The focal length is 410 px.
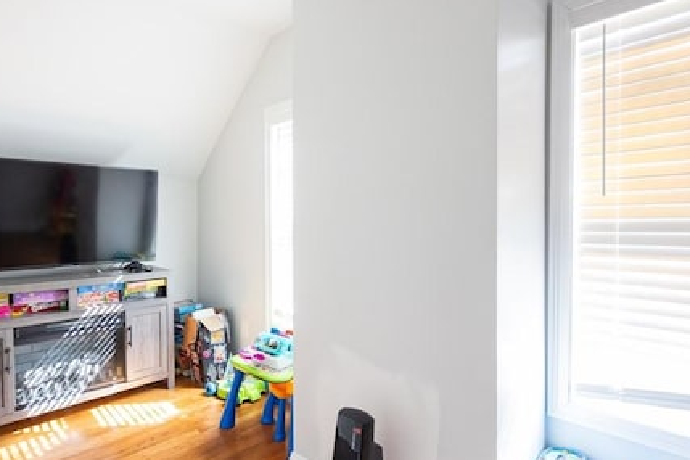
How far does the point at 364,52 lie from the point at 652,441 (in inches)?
68.0

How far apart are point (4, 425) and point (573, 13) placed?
3.58 metres

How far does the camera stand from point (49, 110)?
8.32ft

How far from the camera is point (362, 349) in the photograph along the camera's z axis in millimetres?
1690

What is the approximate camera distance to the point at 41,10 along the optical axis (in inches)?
82.8

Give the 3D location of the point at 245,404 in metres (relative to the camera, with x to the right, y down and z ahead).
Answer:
(-0.69, 1.19, 2.75)

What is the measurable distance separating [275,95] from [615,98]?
2071 mm

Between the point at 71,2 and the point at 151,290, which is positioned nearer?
the point at 71,2

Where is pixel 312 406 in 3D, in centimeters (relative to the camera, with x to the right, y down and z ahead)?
(-16, 82, 189)

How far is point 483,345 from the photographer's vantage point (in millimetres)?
1360

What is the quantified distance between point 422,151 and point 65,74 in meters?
2.32

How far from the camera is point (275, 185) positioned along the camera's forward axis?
3003 millimetres

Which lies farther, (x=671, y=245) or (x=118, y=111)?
(x=118, y=111)

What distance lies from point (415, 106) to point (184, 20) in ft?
6.12

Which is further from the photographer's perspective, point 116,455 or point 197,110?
point 197,110

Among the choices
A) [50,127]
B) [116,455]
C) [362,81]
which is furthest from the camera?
[50,127]

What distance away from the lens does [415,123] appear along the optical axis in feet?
4.93

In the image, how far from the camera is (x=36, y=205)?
2.47 meters

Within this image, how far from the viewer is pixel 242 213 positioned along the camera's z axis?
3251 mm

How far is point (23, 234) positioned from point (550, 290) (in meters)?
2.92

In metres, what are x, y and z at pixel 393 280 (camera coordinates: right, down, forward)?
(0.17, 0.19, 1.58)

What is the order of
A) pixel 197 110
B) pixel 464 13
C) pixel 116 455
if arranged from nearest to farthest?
1. pixel 464 13
2. pixel 116 455
3. pixel 197 110

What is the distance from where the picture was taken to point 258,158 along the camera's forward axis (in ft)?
10.1
